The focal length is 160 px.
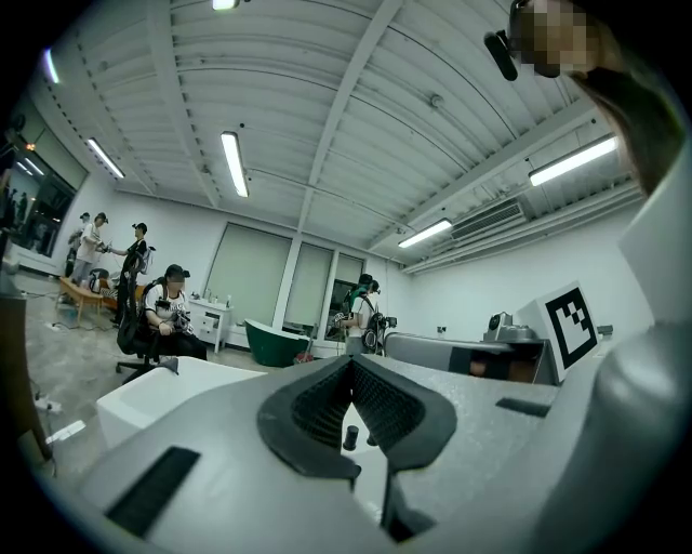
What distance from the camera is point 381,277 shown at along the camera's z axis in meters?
4.226

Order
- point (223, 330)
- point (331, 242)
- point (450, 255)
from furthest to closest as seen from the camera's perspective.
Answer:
point (331, 242), point (450, 255), point (223, 330)

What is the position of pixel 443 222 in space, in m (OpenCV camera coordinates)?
(1.461, -0.816, 2.208)

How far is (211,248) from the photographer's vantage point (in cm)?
285.8

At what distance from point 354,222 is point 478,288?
2.829m

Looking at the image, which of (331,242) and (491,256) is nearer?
(491,256)

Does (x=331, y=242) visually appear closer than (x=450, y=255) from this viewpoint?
No

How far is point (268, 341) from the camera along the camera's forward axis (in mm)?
2370

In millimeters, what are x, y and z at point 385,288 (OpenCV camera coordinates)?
(995, 325, 4207)

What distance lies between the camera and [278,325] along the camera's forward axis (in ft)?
10.267

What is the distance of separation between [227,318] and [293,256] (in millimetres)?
1844

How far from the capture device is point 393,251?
4119 mm

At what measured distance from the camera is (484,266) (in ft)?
8.723

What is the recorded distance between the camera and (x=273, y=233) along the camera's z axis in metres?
3.446

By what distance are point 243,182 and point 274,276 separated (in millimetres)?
1988

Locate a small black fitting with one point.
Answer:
(348, 436)

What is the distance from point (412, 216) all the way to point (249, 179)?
9.278 ft

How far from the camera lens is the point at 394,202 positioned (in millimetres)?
2481
